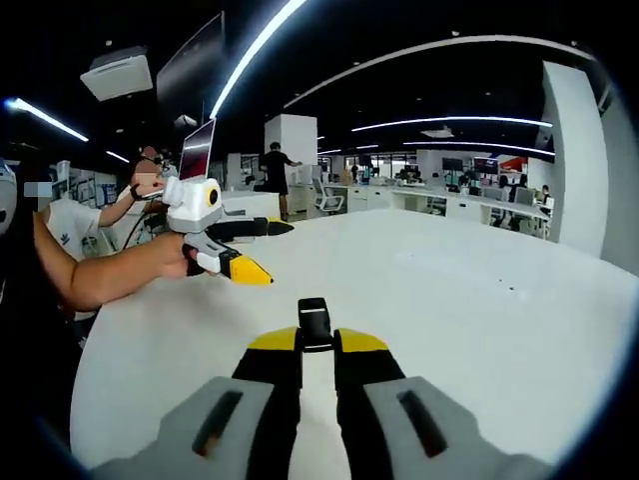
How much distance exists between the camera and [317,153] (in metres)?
5.02

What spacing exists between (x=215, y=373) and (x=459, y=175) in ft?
16.52

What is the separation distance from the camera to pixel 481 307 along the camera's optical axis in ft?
0.72

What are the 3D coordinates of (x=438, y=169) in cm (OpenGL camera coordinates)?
(272.3, 155.6, -405.7)

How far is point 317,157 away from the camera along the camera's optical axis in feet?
16.53

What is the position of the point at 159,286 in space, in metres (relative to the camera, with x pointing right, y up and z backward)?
(-0.299, -0.091, -0.305)

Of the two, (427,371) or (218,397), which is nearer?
(218,397)

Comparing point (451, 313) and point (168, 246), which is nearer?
point (451, 313)

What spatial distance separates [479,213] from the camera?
1637mm

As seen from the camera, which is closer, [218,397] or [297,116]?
[218,397]

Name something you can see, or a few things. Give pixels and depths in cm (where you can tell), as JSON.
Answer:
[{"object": "open laptop", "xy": [198, 149], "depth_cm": 70.1}, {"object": "person", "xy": [273, 171]}]

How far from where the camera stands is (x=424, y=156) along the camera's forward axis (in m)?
4.08

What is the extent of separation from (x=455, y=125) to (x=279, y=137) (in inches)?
168.21

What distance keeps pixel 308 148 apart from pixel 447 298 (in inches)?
203.83

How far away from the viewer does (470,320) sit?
0.20 m

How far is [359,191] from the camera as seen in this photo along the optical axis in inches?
115.29

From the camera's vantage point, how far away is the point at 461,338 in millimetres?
177

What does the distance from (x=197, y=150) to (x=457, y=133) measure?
5605 millimetres
